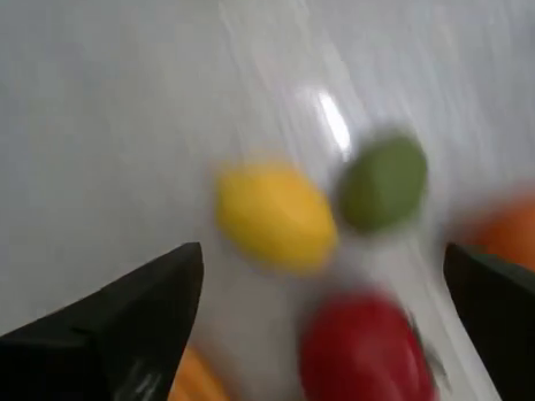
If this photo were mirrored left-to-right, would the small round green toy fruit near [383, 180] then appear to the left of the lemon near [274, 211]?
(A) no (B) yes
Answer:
(B) yes
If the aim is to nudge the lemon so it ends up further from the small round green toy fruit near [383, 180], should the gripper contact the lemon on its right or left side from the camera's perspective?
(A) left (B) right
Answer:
(B) right
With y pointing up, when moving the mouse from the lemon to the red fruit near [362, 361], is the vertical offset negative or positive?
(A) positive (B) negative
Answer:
(B) negative
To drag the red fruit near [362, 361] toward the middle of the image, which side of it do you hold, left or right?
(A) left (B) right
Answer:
(A) left
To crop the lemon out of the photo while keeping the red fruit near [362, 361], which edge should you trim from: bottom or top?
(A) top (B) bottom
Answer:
(A) top
